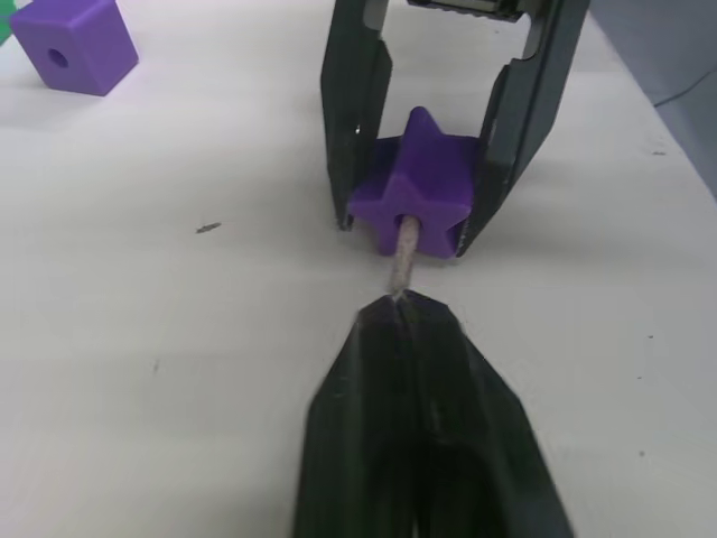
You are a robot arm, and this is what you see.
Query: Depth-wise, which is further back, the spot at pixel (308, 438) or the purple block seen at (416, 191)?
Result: the purple block seen at (416, 191)
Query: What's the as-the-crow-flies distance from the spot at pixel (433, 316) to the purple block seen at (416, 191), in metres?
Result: 0.04 metres
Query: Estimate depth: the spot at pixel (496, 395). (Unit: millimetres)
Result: 65 millimetres
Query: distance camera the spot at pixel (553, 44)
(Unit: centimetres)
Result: 10 centimetres
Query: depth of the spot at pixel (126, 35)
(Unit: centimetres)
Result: 19 centimetres
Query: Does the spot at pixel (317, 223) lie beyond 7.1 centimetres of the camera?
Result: yes
